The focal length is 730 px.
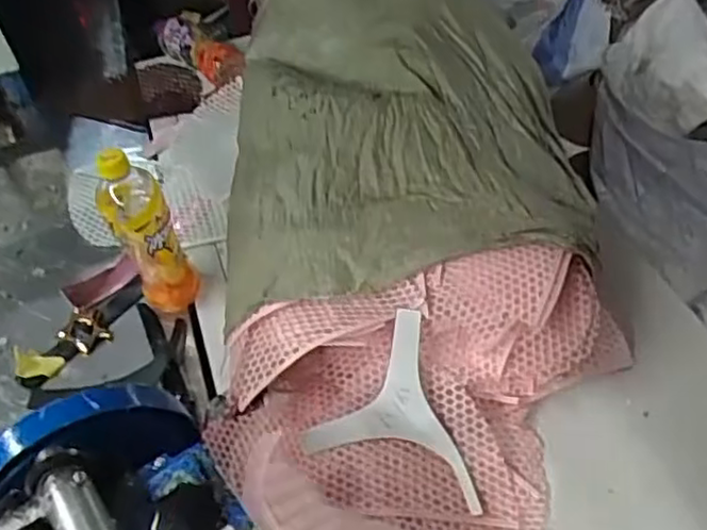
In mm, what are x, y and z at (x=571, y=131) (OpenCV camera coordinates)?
(473, -291, 1596)

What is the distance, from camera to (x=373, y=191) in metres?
0.828

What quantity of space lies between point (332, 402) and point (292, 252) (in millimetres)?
160

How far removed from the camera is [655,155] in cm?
155.5

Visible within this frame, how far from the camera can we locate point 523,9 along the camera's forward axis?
141.5cm

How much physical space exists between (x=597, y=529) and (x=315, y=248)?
0.381m

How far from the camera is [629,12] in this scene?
1.856 metres

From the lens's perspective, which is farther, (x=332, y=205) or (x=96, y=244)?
(x=96, y=244)

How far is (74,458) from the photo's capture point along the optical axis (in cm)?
48.4

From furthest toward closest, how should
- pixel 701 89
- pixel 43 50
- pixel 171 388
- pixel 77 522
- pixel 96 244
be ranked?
pixel 701 89
pixel 43 50
pixel 96 244
pixel 171 388
pixel 77 522

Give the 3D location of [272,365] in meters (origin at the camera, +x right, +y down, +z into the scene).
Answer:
(-0.079, 0.097, 0.708)

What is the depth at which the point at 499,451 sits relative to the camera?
0.707 metres

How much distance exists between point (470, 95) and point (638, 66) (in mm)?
794

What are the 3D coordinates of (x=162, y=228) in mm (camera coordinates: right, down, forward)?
(-204, -39, 784)

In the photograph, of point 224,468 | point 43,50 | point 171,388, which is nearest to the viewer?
point 224,468

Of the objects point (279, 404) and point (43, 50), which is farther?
point (43, 50)

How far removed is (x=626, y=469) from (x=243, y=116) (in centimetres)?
67.7

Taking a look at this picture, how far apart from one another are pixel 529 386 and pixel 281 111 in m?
0.481

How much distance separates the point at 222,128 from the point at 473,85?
1.222ft

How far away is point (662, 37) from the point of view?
154.2cm

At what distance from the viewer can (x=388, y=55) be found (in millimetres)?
979

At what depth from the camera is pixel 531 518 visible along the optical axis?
0.671 meters
